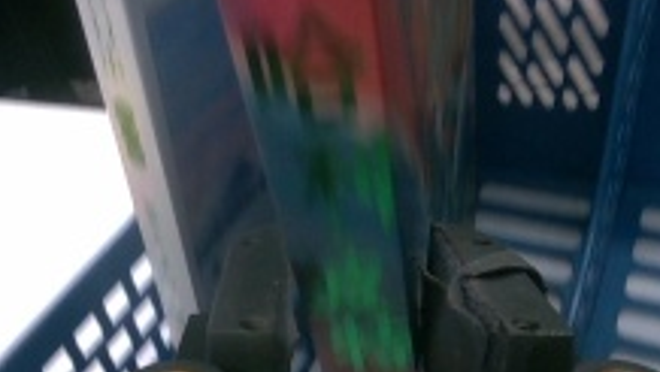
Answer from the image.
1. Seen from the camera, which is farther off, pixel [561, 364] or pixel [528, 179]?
pixel [528, 179]
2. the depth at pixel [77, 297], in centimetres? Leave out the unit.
23.5
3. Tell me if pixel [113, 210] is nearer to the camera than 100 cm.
yes
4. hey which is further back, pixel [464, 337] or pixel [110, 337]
pixel [110, 337]
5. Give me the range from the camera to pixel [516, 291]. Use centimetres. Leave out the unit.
8.2
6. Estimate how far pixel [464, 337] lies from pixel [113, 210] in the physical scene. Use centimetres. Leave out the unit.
37.0
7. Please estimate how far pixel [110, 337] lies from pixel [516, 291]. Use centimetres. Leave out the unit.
21.1
